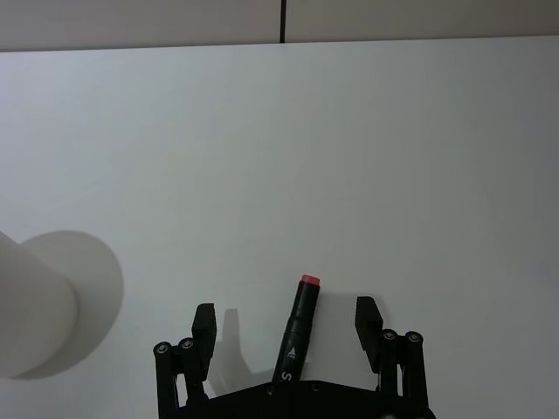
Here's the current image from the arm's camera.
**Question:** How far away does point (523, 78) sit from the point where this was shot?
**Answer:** 32.9 centimetres.

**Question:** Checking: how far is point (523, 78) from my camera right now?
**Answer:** 32.8 centimetres.

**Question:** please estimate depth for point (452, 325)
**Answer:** 22.9 centimetres.

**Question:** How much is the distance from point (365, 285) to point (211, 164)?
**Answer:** 15.0 centimetres.

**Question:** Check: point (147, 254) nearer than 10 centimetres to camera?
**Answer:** Nope.

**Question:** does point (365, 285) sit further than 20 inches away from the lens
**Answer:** Nope.

